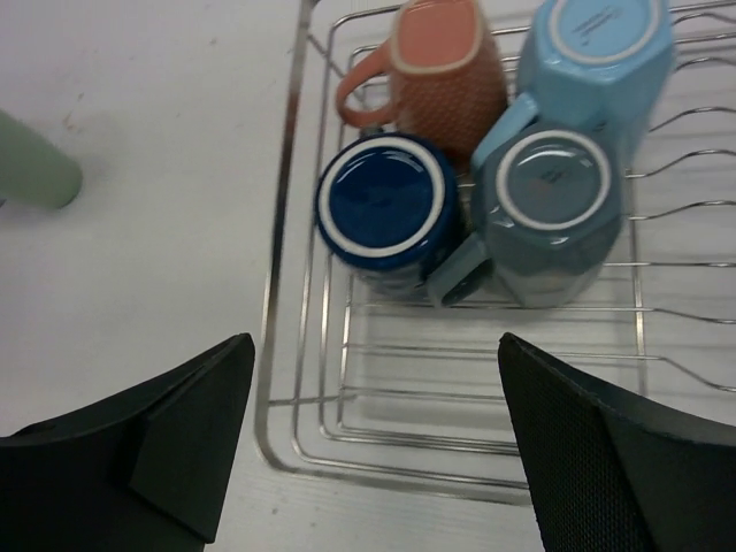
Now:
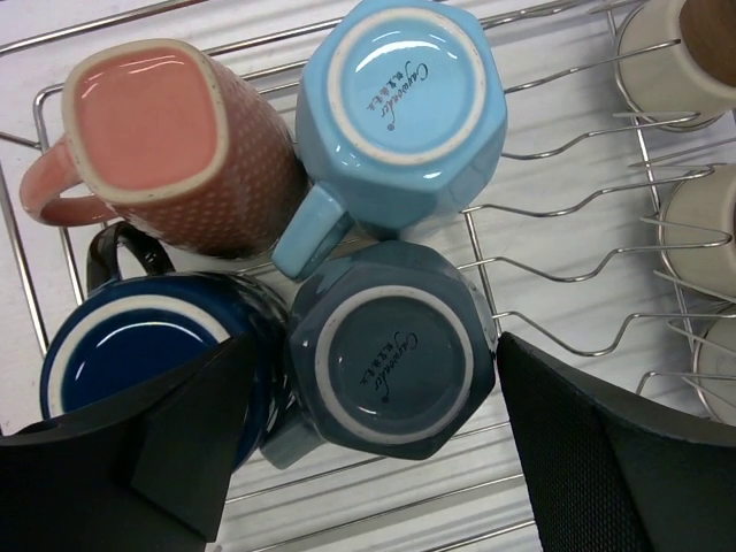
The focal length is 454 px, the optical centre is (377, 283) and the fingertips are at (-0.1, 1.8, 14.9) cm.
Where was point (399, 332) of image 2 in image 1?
[559, 166]
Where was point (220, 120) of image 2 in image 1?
[478, 32]
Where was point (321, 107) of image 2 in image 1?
[542, 28]
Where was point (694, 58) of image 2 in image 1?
out of view
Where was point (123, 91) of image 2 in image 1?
[429, 13]
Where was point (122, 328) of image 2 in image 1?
[376, 157]
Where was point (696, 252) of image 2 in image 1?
out of view
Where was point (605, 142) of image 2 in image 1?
out of view
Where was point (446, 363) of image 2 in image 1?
[586, 189]
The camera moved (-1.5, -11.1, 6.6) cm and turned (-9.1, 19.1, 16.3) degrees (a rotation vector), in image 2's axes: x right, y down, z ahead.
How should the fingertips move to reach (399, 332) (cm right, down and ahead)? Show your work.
Same point in image 1: (559, 166)
Lens distortion: small
With the camera's turn undone = (559, 166) rotated by (9.1, -19.1, -16.3) degrees = (357, 69)
Parallax in y = 69 − 332 = -263 px
Pixels from centre = 69 − 283 = -214 px
Depth = (focal length × move down − pixels from centre × move ahead) ÷ parallax = (454 × (-11.1) − (-214) × 6.6) ÷ (-263) = (-5039.4 − (-1412.4)) ÷ (-263) = -3627 ÷ (-263) = 13.8 cm
Right of the camera = (x − centre x) × depth ÷ focal length = (399 − 377) × 13.8 ÷ 454 = 0.7 cm
Down from the camera = (y − centre y) × depth ÷ focal length = (332 − 283) × 13.8 ÷ 454 = 1.5 cm
Offset = (right, down, depth) − fingertips = (0.7, 1.5, 13.8) − (-0.1, 1.8, 14.9) = (0.8, -0.3, -1.1) cm
Between the fingers? maybe
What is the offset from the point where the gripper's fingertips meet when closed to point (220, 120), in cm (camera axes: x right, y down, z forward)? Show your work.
Same point in image 1: (478, 32)
Lens distortion: small
With the camera's turn undone = (478, 32) rotated by (9.1, -19.1, -16.3) degrees = (234, -73)
Parallax in y = -73 − 120 = -193 px
Pixels from centre = -73 − 283 = -356 px
Depth = (focal length × move down − pixels from centre × move ahead) ÷ parallax = (454 × (-11.1) − (-356) × 6.6) ÷ (-193) = (-5039.4 − (-2349.6)) ÷ (-193) = -2689.8 ÷ (-193) = 13.9 cm
Right of the camera = (x − centre x) × depth ÷ focal length = (220 − 377) × 13.9 ÷ 454 = -4.8 cm
Down from the camera = (y − centre y) × depth ÷ focal length = (120 − 283) × 13.9 ÷ 454 = -5.0 cm
Offset = (right, down, depth) − fingertips = (-4.8, -5.0, 13.9) − (-0.1, 1.8, 14.9) = (-4.7, -6.8, -1.0) cm
Between the fingers? no
